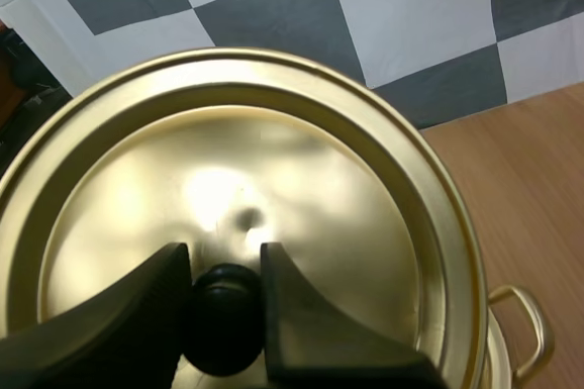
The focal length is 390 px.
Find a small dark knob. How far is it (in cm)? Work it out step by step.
Pixel: (223, 331)
Opposite edges: (222, 264), (222, 375)
Apparent span = 375 - 264 = 111 px
Physical span ~ 3.1 cm
Distance = focal length * physical span / apparent span = 390 * 3.1 / 111 = 10.9 cm
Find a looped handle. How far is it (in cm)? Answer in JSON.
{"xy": [526, 371], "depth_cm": 23.8}
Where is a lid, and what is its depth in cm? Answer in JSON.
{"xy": [223, 152], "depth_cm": 15.2}
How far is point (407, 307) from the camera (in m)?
0.142
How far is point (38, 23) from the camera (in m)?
0.479
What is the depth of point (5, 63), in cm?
276.5
